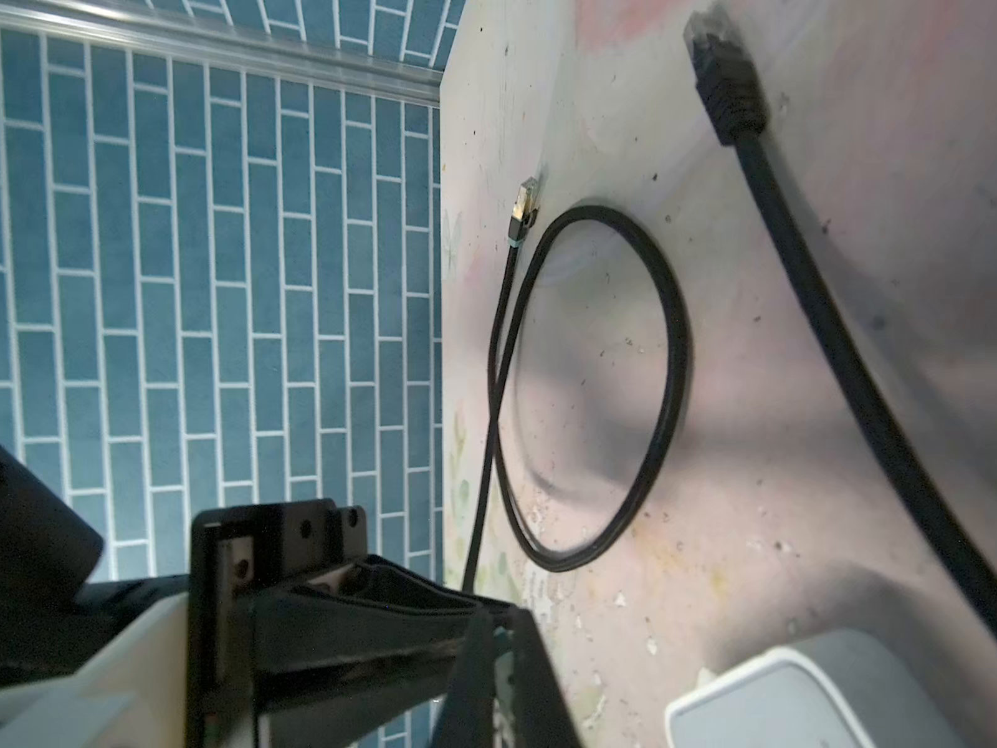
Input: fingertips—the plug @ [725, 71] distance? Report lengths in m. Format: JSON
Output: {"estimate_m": 0.156}
